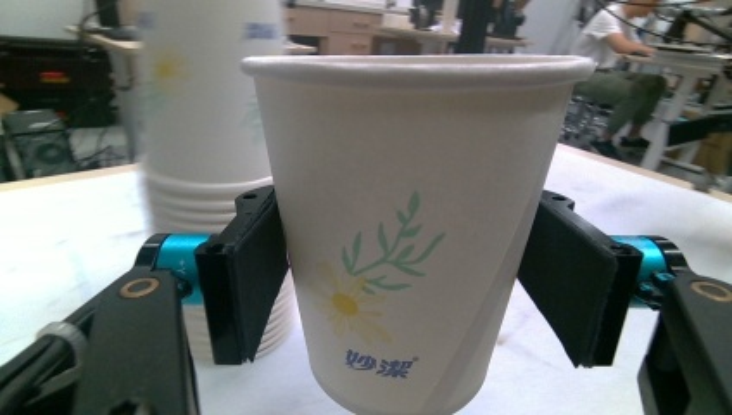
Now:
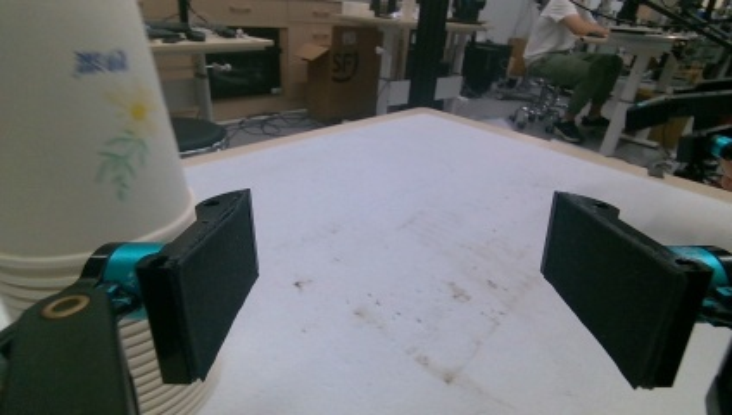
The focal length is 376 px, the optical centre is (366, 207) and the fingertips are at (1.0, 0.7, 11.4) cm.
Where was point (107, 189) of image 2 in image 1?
[247, 133]
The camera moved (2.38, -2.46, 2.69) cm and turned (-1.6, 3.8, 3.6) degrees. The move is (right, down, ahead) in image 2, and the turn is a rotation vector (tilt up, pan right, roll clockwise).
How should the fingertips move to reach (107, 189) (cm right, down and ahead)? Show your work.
In image 1: (247, 133)
Lens distortion: small
Corrected for the turn = (247, 133) rotated by (1.6, -3.8, -3.6) degrees = (213, 129)
Parallax in x = 213 - 107 = 106 px
Pixels from centre = 213 - 366 = -153 px
Depth = (focal length × move right - pixels from centre × move ahead) / parallax = (376 × 2.38 - (-153) × 2.69) / 106 = (894.88 - (-411.57)) / 106 = 1306.45 / 106 = 12.3 cm
Right of the camera = (x - centre x) × depth / focal length = (107 - 366) × 12.3 / 376 = -8.5 cm
Down from the camera = (y - centre y) × depth / focal length = (189 - 207) × 12.3 / 376 = -0.6 cm
Offset = (right, down, depth) - fingertips = (-8.5, -0.6, 12.3) - (1.0, 0.7, 11.4) = (-9.5, -1.3, 0.9) cm
If I closed now, would that point be between the fingertips? no
